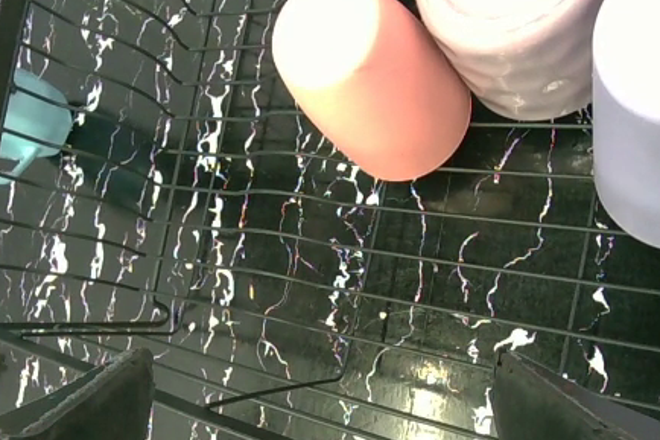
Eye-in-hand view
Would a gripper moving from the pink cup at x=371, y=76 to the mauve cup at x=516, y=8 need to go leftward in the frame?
No.

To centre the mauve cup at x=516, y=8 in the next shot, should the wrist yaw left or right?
Right.

